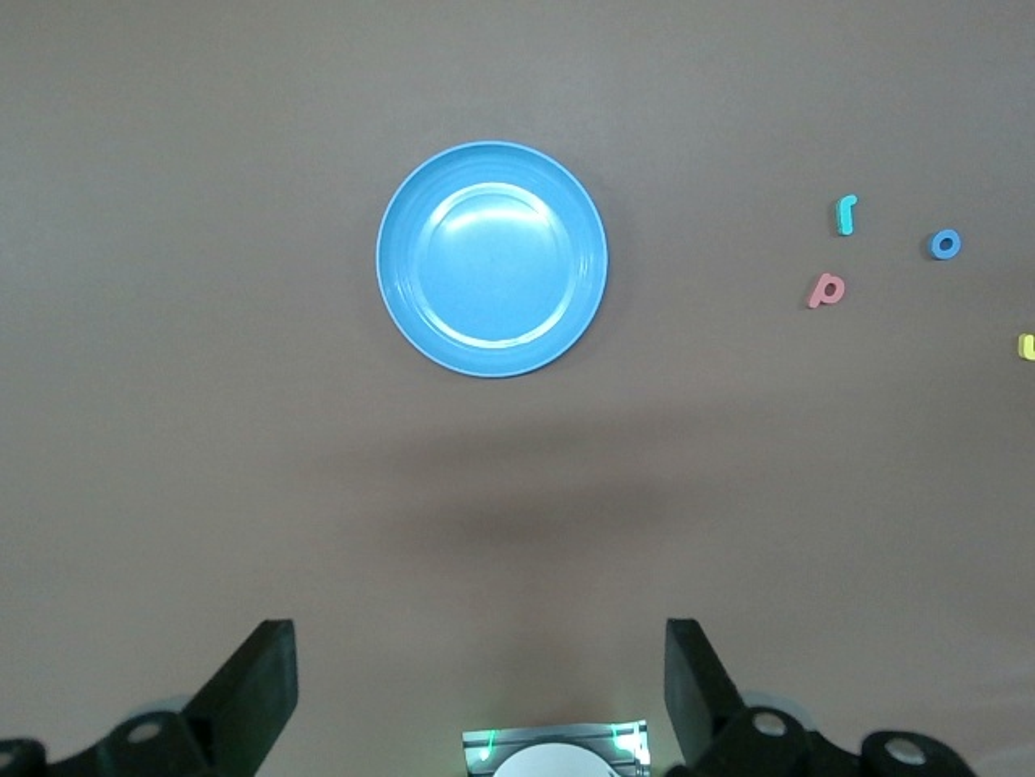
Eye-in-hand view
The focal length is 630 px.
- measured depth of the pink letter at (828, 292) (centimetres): 55.9
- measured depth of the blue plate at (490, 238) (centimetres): 55.0
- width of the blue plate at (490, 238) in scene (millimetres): 196
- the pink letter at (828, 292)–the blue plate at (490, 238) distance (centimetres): 30.6
